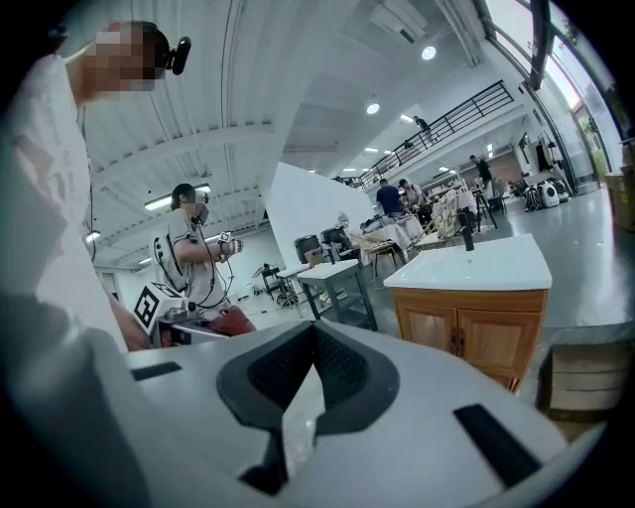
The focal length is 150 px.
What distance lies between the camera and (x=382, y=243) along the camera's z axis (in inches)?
68.70

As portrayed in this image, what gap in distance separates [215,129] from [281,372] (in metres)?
2.64

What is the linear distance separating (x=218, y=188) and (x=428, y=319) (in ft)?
13.09

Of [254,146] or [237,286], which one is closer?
[254,146]

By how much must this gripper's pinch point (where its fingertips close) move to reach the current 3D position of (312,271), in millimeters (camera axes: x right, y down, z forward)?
(-29, 199, 1678)

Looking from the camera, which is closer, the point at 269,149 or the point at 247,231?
the point at 269,149

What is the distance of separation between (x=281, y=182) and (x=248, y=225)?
75.50 inches

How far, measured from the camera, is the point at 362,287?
1423 millimetres

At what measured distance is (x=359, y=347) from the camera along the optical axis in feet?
0.21

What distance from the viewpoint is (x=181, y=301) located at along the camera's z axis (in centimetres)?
21.2

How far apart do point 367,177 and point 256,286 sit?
6256 mm

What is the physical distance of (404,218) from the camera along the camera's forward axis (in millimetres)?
1687

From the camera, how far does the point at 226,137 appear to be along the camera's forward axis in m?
1.58

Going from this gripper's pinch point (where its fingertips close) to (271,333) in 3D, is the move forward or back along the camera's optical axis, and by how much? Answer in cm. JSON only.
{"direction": "back", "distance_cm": 2.4}

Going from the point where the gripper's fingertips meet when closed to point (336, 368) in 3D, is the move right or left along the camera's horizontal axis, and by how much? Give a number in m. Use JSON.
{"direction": "right", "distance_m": 0.019}

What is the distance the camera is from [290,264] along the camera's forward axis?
11.757 feet

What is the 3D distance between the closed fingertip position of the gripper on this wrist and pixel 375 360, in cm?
6.3

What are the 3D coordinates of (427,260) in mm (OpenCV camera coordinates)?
(588, 53, 680)

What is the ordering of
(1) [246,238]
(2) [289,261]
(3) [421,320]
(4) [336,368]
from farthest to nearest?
(1) [246,238] → (2) [289,261] → (3) [421,320] → (4) [336,368]

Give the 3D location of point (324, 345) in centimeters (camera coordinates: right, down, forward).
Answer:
(0.6, 5.9, 8.4)

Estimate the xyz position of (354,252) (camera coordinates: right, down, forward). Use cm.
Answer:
(80.3, 4.3, 297.3)

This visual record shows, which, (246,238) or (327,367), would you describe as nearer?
(327,367)

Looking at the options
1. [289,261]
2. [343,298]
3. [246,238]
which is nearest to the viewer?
[343,298]

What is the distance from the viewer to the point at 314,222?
13.660 feet

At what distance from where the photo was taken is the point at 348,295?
1558 millimetres

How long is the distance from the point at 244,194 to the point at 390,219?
136.20 inches

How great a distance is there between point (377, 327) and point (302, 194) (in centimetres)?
381.2
